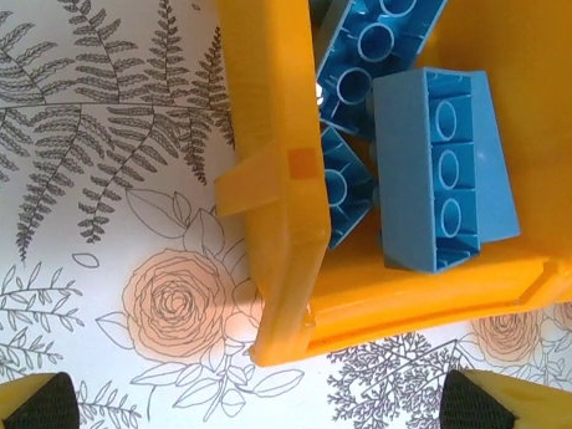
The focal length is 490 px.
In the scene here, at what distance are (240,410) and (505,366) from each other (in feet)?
0.40

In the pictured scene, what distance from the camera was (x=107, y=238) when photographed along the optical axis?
166 mm

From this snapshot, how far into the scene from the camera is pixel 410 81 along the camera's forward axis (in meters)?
0.15

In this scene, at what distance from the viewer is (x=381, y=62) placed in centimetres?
17.7

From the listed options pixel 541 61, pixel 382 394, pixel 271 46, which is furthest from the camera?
pixel 382 394

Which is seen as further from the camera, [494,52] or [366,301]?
[494,52]

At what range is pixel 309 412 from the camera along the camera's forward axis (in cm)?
18.7

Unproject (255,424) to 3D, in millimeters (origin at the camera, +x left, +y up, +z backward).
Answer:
(11, -78, -179)

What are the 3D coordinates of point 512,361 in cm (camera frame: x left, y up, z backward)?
(-10.1, -6.6, -22.3)

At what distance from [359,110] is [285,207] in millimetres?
86

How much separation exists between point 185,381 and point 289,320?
6.2 cm

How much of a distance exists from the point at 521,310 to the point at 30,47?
20.0 centimetres

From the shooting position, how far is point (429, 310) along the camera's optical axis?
0.17m

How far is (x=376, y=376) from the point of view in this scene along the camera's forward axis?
0.650ft

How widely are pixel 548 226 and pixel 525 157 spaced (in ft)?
0.09

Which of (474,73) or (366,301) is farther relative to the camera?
(474,73)

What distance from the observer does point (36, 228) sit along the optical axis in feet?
0.52

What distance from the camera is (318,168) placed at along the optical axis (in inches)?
4.32

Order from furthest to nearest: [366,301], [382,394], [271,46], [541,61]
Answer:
1. [382,394]
2. [541,61]
3. [366,301]
4. [271,46]

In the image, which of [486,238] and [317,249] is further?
[486,238]

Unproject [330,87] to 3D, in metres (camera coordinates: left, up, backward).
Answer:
(-0.016, 0.046, -0.177)

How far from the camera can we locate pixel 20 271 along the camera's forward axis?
0.15 meters
